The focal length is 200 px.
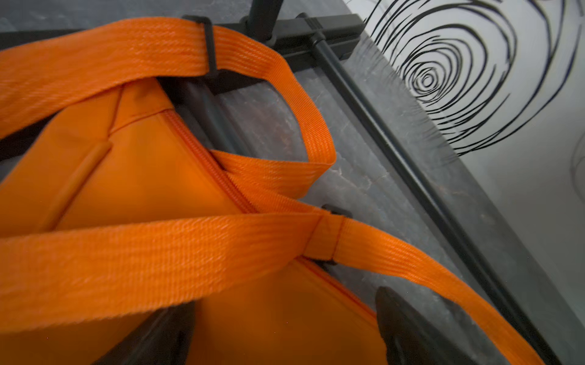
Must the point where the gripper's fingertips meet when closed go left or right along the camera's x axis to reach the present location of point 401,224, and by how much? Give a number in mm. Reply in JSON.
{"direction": "right", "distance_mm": 125}

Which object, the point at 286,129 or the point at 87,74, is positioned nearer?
the point at 87,74

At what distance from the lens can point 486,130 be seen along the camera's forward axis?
13.90 inches

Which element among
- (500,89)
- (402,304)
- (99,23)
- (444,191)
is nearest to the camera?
(402,304)

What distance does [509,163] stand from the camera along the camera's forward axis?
1.144 feet

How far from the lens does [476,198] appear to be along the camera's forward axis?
12.93 inches

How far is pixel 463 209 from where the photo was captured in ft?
0.98

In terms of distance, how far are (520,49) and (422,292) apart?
361 mm

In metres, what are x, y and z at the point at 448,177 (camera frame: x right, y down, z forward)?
(0.247, -0.006, 0.311)

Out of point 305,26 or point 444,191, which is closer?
point 305,26

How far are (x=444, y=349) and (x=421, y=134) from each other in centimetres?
33.1

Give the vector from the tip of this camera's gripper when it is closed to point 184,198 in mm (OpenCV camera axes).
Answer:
(-52, -43, 9)

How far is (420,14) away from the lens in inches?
13.87

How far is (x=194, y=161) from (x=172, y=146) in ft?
0.04

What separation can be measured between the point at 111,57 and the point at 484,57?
1.559 ft

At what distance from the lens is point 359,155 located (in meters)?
0.23

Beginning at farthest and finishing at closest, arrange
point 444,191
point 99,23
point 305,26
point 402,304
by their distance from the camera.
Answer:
1. point 444,191
2. point 305,26
3. point 99,23
4. point 402,304

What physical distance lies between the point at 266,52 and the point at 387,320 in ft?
0.60

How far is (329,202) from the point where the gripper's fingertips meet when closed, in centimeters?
10.9

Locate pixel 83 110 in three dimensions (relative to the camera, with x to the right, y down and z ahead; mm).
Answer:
(-100, -33, 100)

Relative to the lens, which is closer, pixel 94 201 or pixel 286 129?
pixel 94 201

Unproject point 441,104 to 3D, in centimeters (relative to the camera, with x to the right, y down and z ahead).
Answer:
(28.9, -13.4, 37.9)

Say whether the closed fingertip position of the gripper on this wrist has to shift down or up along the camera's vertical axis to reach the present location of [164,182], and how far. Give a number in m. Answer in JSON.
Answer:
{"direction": "up", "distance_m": 0.050}

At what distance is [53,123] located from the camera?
0.10m

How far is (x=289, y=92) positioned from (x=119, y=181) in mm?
141

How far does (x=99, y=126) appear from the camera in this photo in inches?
3.96

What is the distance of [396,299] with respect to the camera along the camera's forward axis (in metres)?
0.08
